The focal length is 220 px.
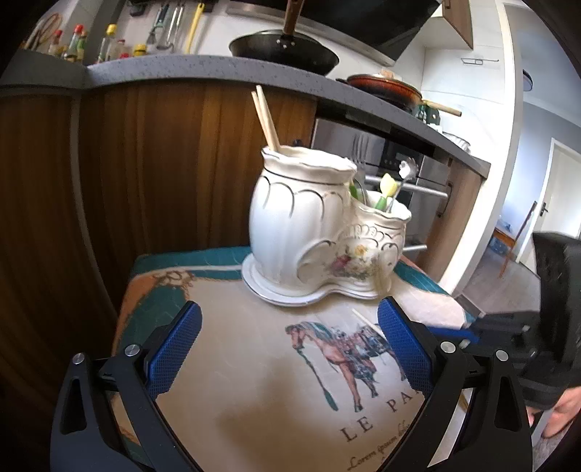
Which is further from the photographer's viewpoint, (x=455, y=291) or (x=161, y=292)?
(x=455, y=291)

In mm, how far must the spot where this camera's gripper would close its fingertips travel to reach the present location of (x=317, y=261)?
68

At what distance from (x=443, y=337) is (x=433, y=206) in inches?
27.87

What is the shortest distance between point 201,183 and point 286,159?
27.7 cm

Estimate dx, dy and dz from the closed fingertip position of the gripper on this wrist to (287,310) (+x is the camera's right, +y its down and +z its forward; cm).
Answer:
(-0.4, 3.9, 9.6)

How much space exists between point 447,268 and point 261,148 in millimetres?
1210

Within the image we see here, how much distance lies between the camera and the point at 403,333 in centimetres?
8.4

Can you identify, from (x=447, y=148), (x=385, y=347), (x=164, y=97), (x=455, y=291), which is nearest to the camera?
(x=385, y=347)

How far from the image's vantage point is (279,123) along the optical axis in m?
0.376

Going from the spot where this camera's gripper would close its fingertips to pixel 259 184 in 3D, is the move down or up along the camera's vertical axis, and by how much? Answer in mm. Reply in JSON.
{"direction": "up", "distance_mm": 82}

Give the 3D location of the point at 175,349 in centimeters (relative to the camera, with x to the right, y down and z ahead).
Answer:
(-4.9, 4.6, 7.8)

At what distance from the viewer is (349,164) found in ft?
0.604

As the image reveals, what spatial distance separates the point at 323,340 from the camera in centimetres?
19.8

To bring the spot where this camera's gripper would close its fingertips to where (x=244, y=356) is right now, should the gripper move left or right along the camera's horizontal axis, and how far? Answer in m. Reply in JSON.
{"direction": "left", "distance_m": 0.039}

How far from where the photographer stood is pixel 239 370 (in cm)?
15.5

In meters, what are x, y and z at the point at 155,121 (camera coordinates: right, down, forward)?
(-0.228, -0.198, 0.287)

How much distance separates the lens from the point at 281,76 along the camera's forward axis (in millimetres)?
305

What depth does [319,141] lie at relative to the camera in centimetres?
42.5

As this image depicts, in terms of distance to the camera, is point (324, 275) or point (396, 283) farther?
point (396, 283)

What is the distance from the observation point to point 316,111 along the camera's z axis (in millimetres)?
418

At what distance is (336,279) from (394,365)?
11.1 centimetres

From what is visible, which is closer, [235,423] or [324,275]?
[235,423]

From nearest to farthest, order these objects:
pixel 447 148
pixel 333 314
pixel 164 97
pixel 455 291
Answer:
pixel 333 314
pixel 164 97
pixel 447 148
pixel 455 291

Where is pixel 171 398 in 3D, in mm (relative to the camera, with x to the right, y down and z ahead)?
(-88, 116, 115)

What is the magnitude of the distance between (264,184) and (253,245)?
0.060 m

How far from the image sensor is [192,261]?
0.255 metres

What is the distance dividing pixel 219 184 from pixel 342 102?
0.287 metres
